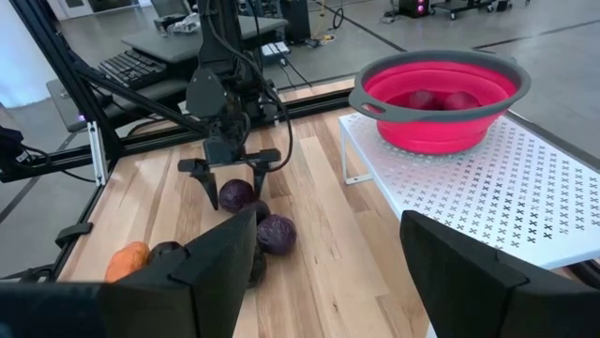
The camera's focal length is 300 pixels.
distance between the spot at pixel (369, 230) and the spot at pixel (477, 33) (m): 4.097
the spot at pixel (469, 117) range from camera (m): 0.316
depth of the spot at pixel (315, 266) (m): 0.445
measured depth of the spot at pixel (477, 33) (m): 3.603
